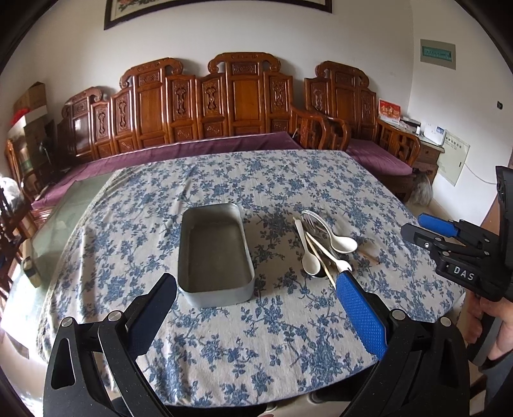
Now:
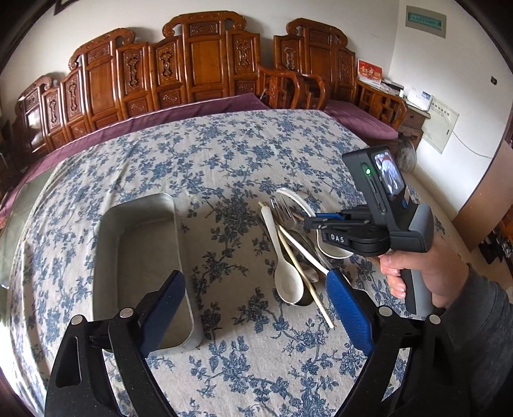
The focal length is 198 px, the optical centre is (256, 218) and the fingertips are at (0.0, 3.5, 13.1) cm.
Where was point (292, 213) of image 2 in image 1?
[315, 225]
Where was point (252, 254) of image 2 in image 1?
[287, 248]
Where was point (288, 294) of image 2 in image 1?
[310, 271]
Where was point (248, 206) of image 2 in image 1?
[286, 219]
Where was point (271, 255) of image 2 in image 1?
[300, 249]
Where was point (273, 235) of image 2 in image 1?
[302, 237]
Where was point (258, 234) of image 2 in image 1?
[292, 236]
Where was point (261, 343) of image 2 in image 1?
[291, 300]
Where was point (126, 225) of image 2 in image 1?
[196, 223]
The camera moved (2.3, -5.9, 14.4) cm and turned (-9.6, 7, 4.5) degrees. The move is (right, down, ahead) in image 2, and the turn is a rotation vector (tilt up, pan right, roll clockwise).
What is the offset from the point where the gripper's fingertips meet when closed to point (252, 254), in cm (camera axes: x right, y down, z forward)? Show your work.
In image 1: (287, 248)
Lens distortion: small
Corrected for the turn = (287, 248) rotated by (9.6, -7, -4.5) degrees = (263, 213)
Disparity in y = 213 - 254 = -41 px
Pixels from centre = 213 - 218 = -5 px
Depth = (focal length * move down - pixels from centre * move ahead) / disparity = (198 * (-5.9) - (-5) * 14.4) / (-41) = (-1168.2 - (-72)) / (-41) = -1096.2 / (-41) = 26.7 cm
Right of the camera = (x - centre x) * depth / focal length = (252 - 256) * 26.7 / 198 = -0.5 cm
Down from the camera = (y - centre y) * depth / focal length = (254 - 218) * 26.7 / 198 = 4.9 cm
From the fingertips = (right, down, depth) - fingertips = (-0.5, 4.9, 26.7) - (0.0, 3.5, 13.1) = (-0.5, 1.4, 13.6) cm
Would the fingertips close on that exact spot? no
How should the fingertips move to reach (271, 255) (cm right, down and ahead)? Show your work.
In image 1: (300, 249)
Lens distortion: small
Corrected for the turn = (300, 249) rotated by (9.6, -7, -4.5) degrees = (276, 213)
Disparity in y = 213 - 255 = -42 px
Pixels from centre = 213 - 218 = -5 px
Depth = (focal length * move down - pixels from centre * move ahead) / disparity = (198 * (-5.9) - (-5) * 14.4) / (-42) = (-1168.2 - (-72)) / (-42) = -1096.2 / (-42) = 26.1 cm
Right of the camera = (x - centre x) * depth / focal length = (271 - 256) * 26.1 / 198 = 2.0 cm
Down from the camera = (y - centre y) * depth / focal length = (255 - 218) * 26.1 / 198 = 4.9 cm
From the fingertips = (right, down, depth) - fingertips = (2.0, 4.9, 26.1) - (0.0, 3.5, 13.1) = (2.0, 1.4, 13.0) cm
Would the fingertips close on that exact spot? no
